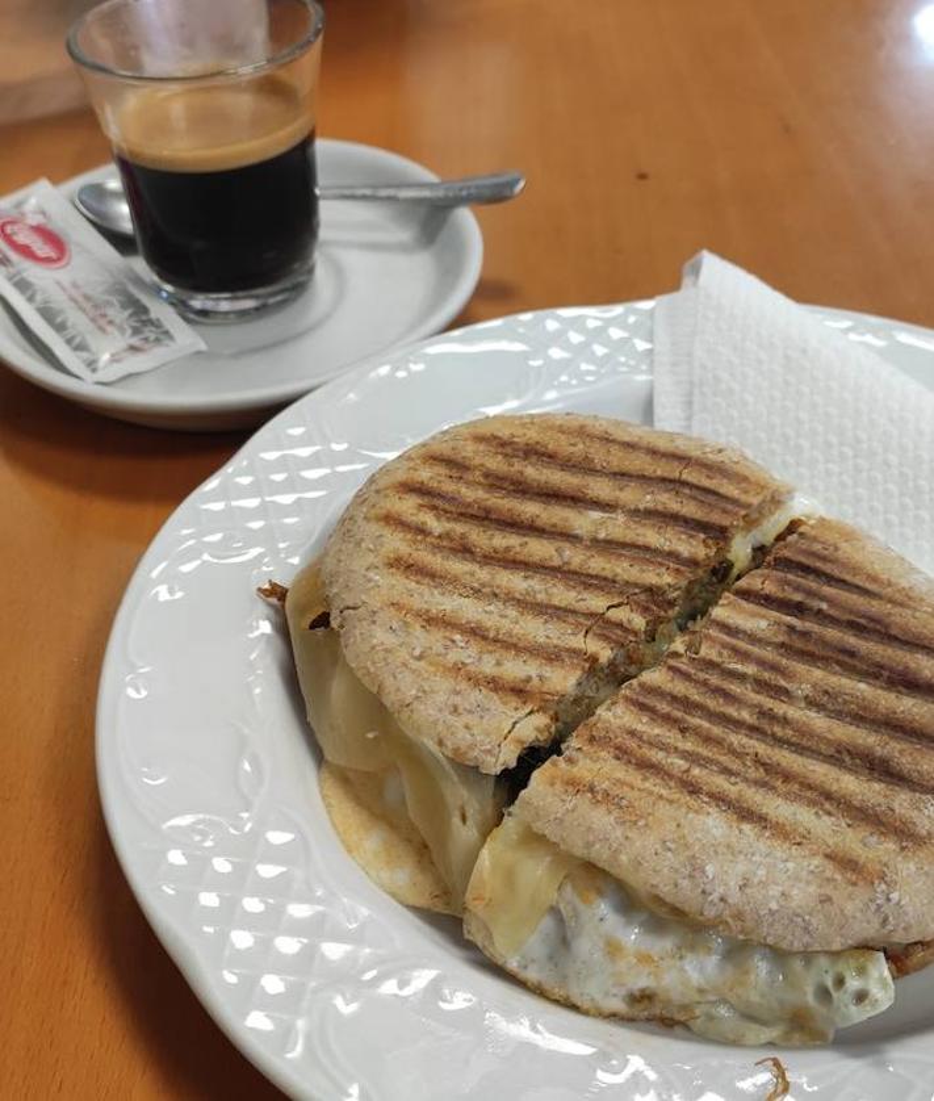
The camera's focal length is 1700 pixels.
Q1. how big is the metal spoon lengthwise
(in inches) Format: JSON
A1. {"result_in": 5}

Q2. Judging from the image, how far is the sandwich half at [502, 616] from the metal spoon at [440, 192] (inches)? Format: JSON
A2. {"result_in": 8}

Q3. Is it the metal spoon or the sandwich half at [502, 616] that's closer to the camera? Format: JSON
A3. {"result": "sandwich half"}

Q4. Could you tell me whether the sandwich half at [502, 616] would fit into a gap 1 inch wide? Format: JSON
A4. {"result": false}

